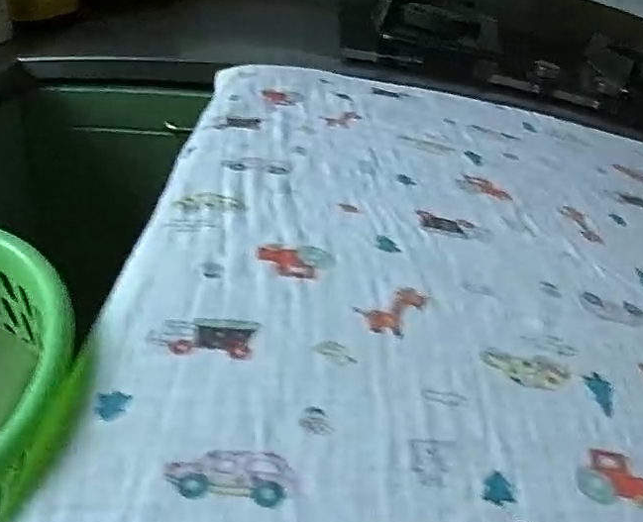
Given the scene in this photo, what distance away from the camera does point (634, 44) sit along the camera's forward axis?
1.188 meters

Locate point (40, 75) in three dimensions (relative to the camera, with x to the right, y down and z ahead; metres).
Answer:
(-0.376, -0.269, 0.756)

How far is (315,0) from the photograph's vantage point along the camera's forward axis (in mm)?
1173

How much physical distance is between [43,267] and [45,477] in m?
0.136

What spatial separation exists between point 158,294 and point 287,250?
0.090 meters

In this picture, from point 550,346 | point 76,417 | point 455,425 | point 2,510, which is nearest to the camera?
point 2,510

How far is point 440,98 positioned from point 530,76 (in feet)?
0.996

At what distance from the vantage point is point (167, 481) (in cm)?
23.8

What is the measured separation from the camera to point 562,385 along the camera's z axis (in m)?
0.319

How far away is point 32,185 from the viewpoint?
0.824 m

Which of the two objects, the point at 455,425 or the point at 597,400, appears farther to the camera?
the point at 597,400

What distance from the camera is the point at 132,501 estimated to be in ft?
0.745

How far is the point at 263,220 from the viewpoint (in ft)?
1.354

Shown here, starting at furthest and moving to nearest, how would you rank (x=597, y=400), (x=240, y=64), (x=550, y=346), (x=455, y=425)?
(x=240, y=64)
(x=550, y=346)
(x=597, y=400)
(x=455, y=425)

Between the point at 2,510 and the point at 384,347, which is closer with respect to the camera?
the point at 2,510

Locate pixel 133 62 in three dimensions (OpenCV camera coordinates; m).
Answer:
(-0.238, -0.268, 0.752)

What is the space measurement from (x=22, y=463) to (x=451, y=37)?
3.021ft

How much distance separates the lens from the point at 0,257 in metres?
0.341

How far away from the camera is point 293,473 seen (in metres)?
0.251

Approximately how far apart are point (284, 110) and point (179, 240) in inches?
9.82

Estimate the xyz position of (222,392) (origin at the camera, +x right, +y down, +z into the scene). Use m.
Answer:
(-0.047, 0.062, 0.284)

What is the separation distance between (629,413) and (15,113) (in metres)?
0.790

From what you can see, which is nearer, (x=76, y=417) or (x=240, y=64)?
(x=76, y=417)
